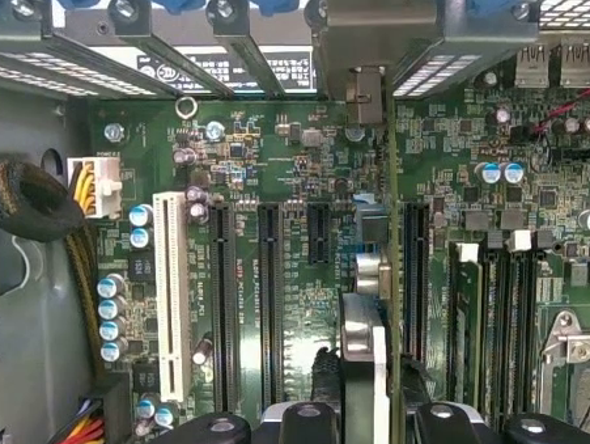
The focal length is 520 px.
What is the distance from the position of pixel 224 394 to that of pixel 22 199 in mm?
117

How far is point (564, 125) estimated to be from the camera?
198 millimetres

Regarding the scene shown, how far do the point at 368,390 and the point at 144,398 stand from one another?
5.13 inches

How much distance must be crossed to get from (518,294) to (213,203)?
136mm

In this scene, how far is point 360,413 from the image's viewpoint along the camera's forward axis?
0.434 feet

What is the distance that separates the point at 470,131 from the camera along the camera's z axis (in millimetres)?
211

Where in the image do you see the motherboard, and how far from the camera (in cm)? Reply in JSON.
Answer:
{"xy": [548, 153], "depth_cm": 20.8}

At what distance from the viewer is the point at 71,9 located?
10.7 centimetres

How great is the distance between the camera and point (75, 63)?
138mm

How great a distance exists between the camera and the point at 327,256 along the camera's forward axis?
0.718 feet

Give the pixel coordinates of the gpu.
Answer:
(365,342)

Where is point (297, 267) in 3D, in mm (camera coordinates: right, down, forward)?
(2, 20, 223)

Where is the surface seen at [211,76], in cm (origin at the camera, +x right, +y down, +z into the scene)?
(-2.7, -4.7, 16.9)

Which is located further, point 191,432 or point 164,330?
point 164,330

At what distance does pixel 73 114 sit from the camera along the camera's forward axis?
0.22 meters

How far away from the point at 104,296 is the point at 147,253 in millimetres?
25

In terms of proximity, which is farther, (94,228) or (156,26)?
(94,228)

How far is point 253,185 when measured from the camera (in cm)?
22.0

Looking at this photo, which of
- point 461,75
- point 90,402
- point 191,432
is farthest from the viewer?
point 90,402
